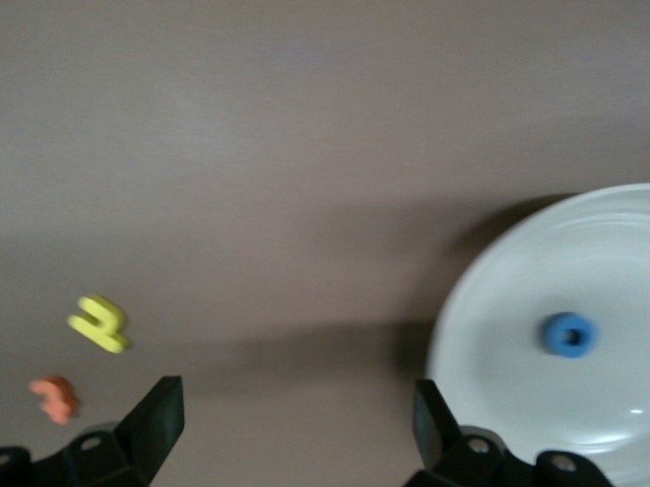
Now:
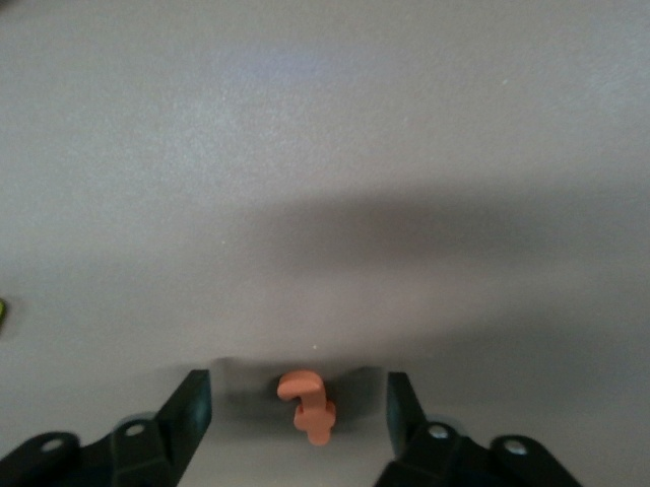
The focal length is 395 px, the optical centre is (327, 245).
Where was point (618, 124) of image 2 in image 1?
[230, 244]
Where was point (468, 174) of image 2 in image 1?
[144, 266]
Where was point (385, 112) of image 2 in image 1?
[93, 225]
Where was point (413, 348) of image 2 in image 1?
[119, 368]
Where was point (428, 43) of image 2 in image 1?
[115, 186]
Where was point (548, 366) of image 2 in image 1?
[202, 387]
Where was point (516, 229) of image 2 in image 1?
[175, 302]
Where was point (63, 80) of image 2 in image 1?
out of view
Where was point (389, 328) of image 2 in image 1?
[104, 355]
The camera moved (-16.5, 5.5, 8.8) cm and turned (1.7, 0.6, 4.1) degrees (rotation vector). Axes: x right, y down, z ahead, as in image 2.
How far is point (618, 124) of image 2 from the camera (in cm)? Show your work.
Match in image 1: (230, 244)
Lens distortion: small
With the camera's turn undone = (230, 244) rotated by (-1.7, -0.6, -4.1) degrees = (226, 263)
Disparity in x = 226 - 618 = -392 px
Pixels from centre = 226 - 327 = -101 px
Depth = (focal length * move right - pixels from centre * move ahead) / disparity = (395 * (-16.5) - (-101) * 8.8) / (-392) = (-6517.5 - (-888.8)) / (-392) = -5628.7 / (-392) = 14.4 cm
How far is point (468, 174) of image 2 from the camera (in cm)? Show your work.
Match in image 1: (144, 266)
Lens distortion: small
With the camera's turn undone = (144, 266) rotated by (-1.7, -0.6, -4.1) degrees = (141, 291)
Disparity in x = 141 - 468 = -327 px
Pixels from centre = 141 - 327 = -186 px
Depth = (focal length * move right - pixels from centre * move ahead) / disparity = (395 * (-16.5) - (-186) * 8.8) / (-327) = (-6517.5 - (-1636.8)) / (-327) = -4880.7 / (-327) = 14.9 cm
